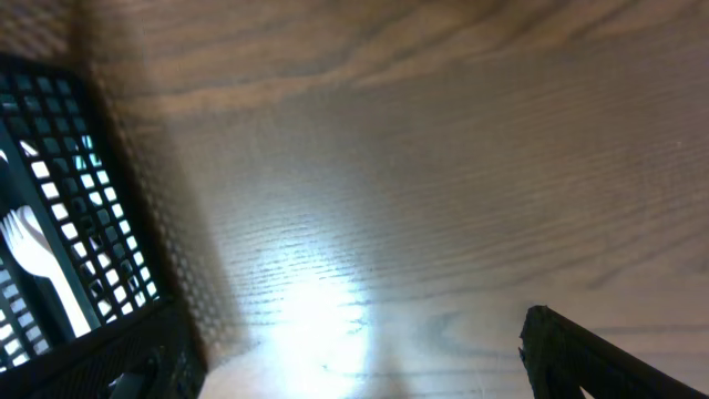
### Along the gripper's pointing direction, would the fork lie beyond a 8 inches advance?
No.

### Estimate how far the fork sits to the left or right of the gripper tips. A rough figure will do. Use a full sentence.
Laterally, the fork lies away from the gripper tips by 9 inches left.

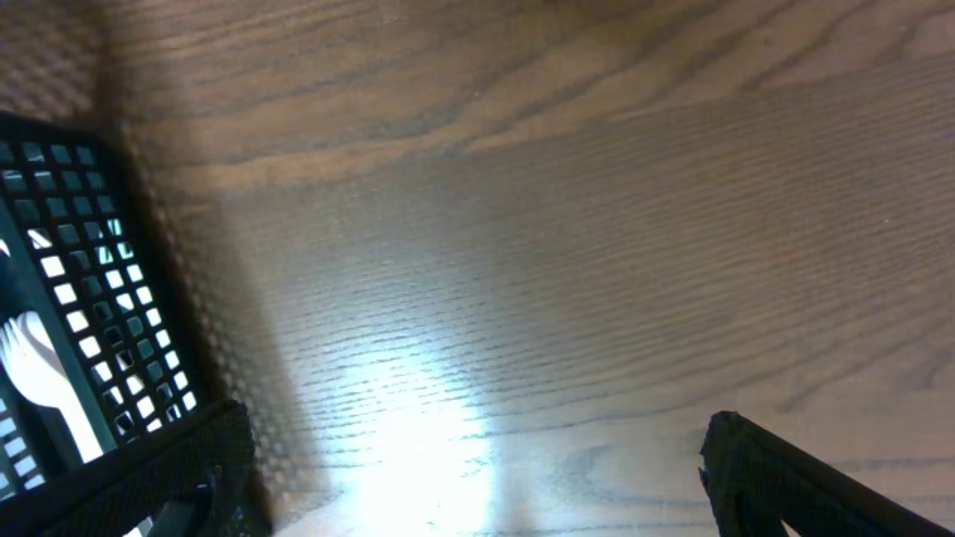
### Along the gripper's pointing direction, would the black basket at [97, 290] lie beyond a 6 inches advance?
No.

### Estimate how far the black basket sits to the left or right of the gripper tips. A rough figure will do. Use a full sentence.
Laterally, the black basket lies away from the gripper tips by 7 inches left.

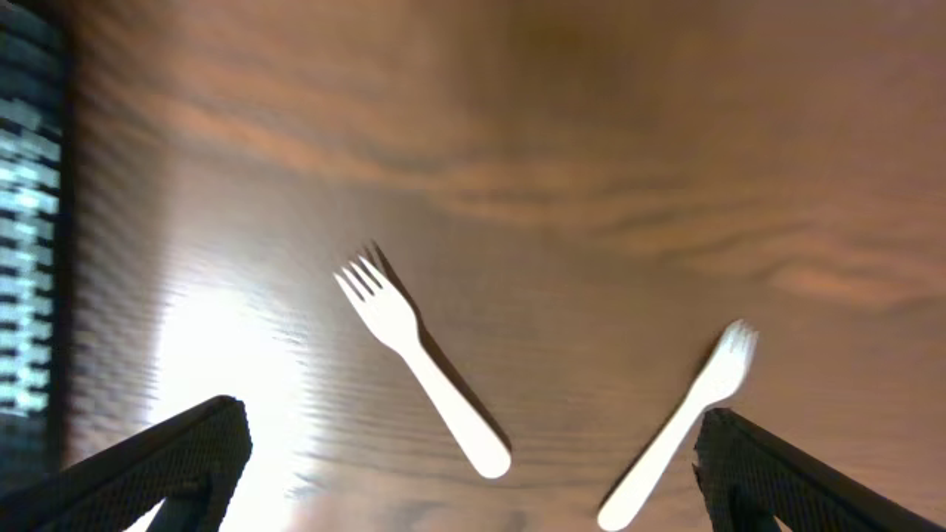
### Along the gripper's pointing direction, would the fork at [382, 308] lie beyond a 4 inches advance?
Yes.

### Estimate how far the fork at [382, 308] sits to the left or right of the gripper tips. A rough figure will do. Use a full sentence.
Laterally, the fork at [382, 308] lies away from the gripper tips by 2 inches left.

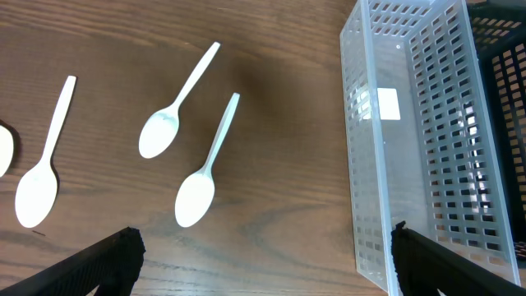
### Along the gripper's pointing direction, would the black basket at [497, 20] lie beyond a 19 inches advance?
No.

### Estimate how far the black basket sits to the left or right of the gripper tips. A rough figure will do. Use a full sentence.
Laterally, the black basket lies away from the gripper tips by 12 inches right.

